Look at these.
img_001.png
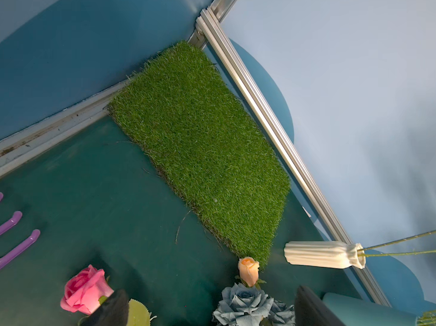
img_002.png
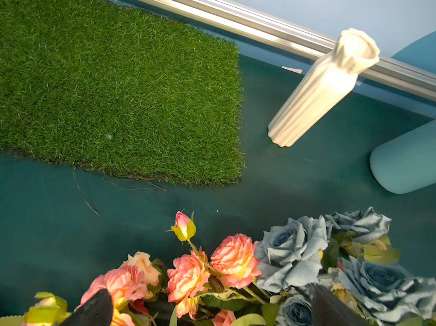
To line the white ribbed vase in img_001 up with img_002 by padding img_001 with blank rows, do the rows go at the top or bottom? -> bottom
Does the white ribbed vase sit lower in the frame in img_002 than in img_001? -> no
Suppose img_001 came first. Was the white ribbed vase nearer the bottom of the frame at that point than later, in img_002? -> yes
